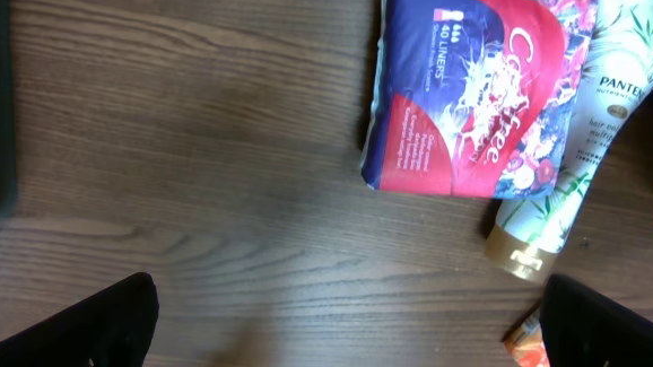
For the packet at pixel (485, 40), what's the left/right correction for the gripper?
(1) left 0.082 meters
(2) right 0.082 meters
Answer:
(2) right 0.082 meters
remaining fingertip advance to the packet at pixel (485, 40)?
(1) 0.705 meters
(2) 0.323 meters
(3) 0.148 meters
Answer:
(3) 0.148 meters
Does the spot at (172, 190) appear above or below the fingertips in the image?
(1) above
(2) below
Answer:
(1) above
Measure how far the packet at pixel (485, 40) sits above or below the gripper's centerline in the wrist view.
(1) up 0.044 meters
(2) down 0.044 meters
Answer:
(1) up 0.044 meters
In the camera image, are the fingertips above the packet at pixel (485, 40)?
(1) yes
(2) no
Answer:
(2) no
